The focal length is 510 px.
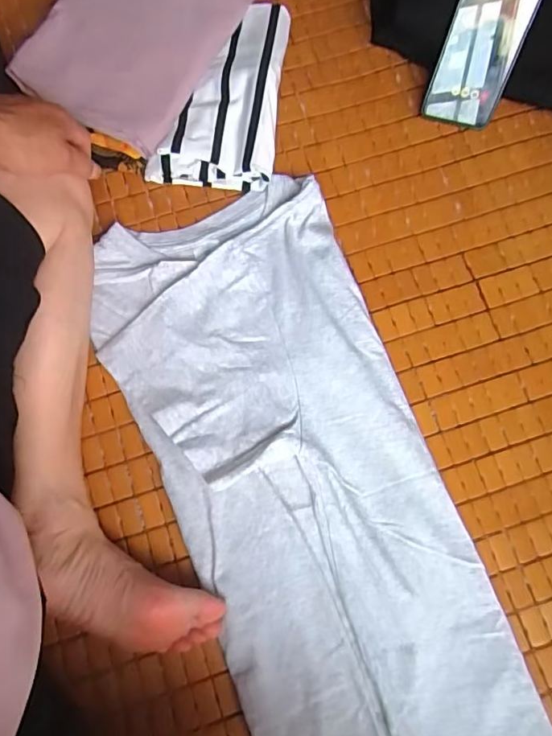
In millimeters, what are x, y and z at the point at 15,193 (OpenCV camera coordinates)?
(-221, -147, 423)

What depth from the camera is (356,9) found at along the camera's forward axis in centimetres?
65.4

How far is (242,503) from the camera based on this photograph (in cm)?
48.1

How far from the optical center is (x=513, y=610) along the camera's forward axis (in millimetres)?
482

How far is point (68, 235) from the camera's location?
1.491 ft

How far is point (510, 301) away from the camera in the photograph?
57.2 centimetres

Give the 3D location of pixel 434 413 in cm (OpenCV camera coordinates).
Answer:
(15.8, 4.7, 53.0)

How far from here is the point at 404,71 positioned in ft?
2.07

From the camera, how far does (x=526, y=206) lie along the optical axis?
602mm

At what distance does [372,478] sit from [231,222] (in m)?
0.31

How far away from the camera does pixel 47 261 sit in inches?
17.30

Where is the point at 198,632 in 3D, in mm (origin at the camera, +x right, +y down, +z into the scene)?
(-69, 234, 440)

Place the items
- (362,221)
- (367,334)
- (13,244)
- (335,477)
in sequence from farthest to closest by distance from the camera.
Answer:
(362,221) > (367,334) > (335,477) > (13,244)

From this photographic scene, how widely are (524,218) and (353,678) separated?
50.8 centimetres

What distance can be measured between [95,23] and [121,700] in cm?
67.9

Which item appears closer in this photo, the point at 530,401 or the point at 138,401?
the point at 138,401

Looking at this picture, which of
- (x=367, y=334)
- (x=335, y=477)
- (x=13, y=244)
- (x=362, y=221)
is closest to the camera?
(x=13, y=244)

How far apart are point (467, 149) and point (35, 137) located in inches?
18.35

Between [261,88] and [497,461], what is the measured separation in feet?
1.51

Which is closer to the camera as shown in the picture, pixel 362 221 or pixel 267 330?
pixel 267 330

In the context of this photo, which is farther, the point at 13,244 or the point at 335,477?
the point at 335,477

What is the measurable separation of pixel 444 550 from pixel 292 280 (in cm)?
30.1

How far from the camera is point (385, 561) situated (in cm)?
46.9
